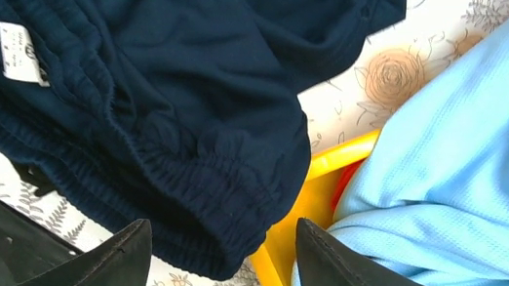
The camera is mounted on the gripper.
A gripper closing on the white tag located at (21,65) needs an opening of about 0.02 m.
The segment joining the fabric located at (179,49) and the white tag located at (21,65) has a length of 0.09 m.
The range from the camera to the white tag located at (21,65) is 0.22 m.
